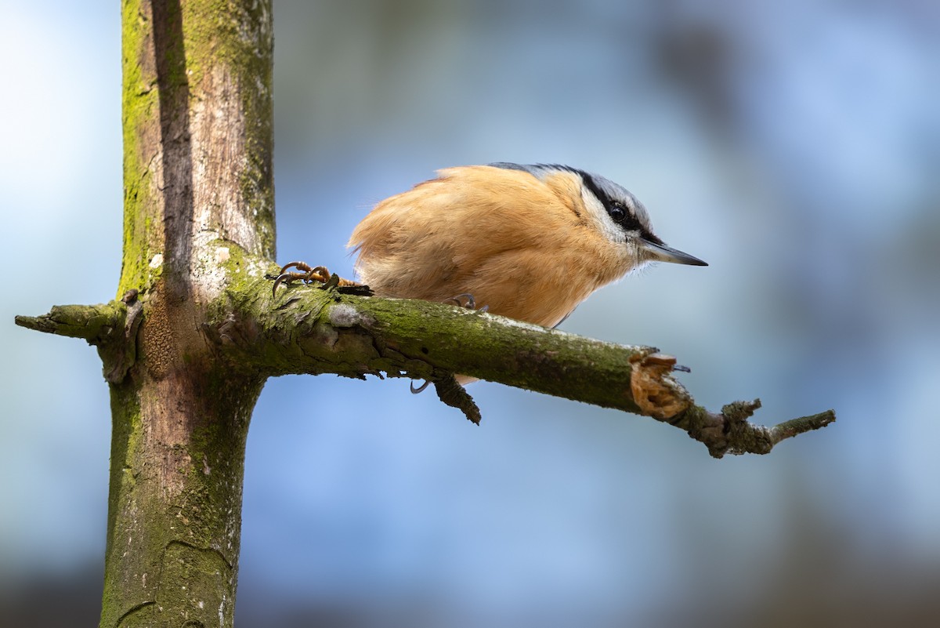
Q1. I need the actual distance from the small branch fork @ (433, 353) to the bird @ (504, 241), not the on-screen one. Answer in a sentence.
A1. The small branch fork @ (433, 353) and the bird @ (504, 241) are 101 mm apart.

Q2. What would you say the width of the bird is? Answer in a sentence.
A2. The bird is approximately 49 mm in width.

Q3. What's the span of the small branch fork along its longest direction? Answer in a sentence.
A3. A ruler laid along the small branch fork would read about 203 mm.

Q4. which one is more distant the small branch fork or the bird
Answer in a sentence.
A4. Given the small branch fork and the bird, the farther one from the lens is the bird.

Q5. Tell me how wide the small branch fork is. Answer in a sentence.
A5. The estimated width of the small branch fork is 21 mm.

